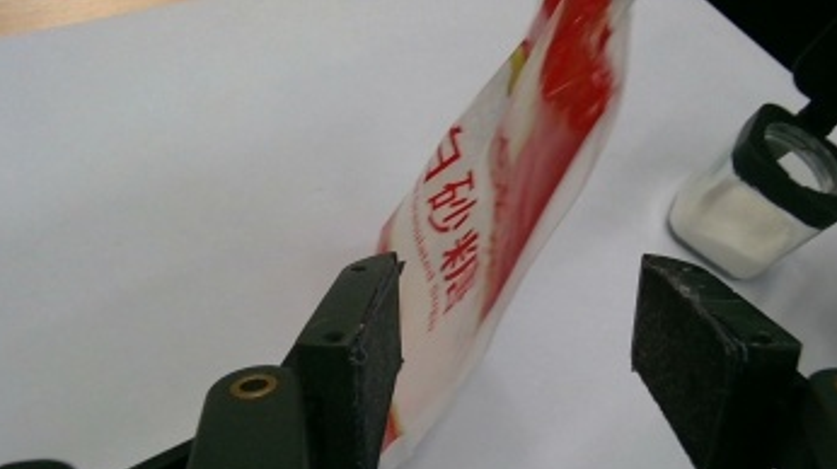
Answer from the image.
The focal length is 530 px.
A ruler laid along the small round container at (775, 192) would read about 10.0 centimetres.
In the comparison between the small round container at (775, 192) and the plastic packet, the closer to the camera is the plastic packet.
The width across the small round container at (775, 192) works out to 6.8 centimetres.
